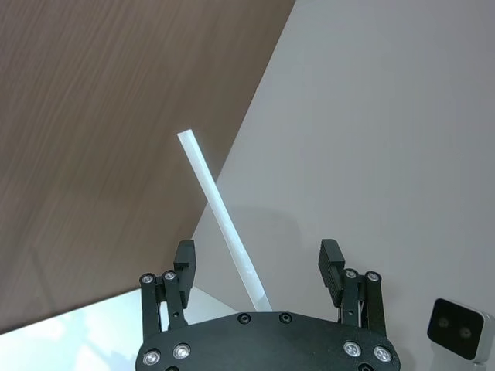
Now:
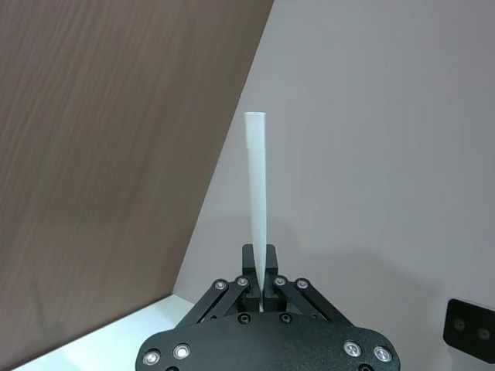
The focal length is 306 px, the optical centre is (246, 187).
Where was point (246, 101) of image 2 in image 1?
[261, 97]
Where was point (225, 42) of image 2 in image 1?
[245, 39]
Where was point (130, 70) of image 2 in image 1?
[154, 61]
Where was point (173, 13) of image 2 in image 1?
[198, 9]
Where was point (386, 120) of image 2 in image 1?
[394, 126]
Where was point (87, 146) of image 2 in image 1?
[109, 128]
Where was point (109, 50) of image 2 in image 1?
[137, 41]
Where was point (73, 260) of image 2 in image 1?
[88, 232]
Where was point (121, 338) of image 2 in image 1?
[125, 310]
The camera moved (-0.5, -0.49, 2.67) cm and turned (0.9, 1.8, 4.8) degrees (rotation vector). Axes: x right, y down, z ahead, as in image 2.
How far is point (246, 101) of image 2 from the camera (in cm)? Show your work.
Same point in image 1: (261, 97)
Lens distortion: small
Without the rotation = (261, 97) rotated by (-0.9, -1.8, -4.8) degrees = (244, 102)
Disparity in x = 244 - 246 = -2 px, too small to triangulate
Depth by eye: about 67.4 cm
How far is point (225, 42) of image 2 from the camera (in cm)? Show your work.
Same point in image 1: (245, 39)
Lens distortion: small
Without the rotation = (245, 39) rotated by (-0.9, -1.8, -4.8) degrees = (223, 46)
Disparity in y = 46 - 42 = 4 px, too small to triangulate
Depth by eye: about 56.9 cm
